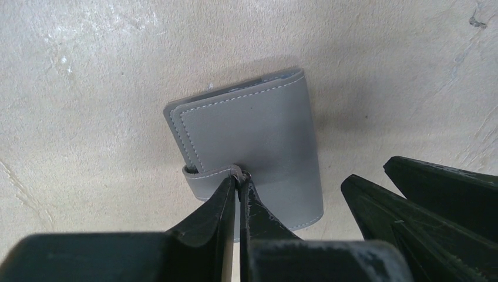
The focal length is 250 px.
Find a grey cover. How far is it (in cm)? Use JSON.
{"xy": [241, 126], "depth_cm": 14.8}
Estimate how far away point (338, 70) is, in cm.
14.5
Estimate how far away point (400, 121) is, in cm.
16.8
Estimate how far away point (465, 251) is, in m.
0.08
